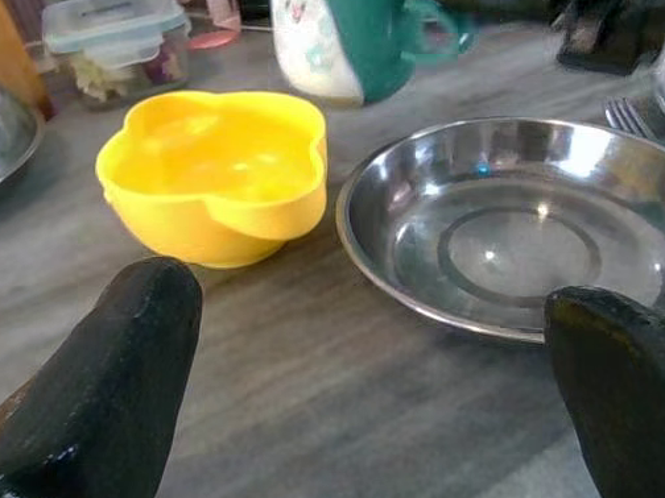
[request] Compare the depth of pixel (593, 395) and pixel (308, 125). Which is farther?
A) pixel (308, 125)
B) pixel (593, 395)
[reply] A)
[request] Based on this photo, what's the distance between pixel (360, 256) and pixel (309, 199)?
A) 2 centimetres
B) 3 centimetres
[reply] B)
[request] is pixel (309, 199) more distant from the lens than pixel (556, 310)
A) Yes
B) No
[reply] A)
[request] In this picture, how far from the camera is pixel (360, 256)?
A) 21 centimetres
B) 10 centimetres
[reply] A)
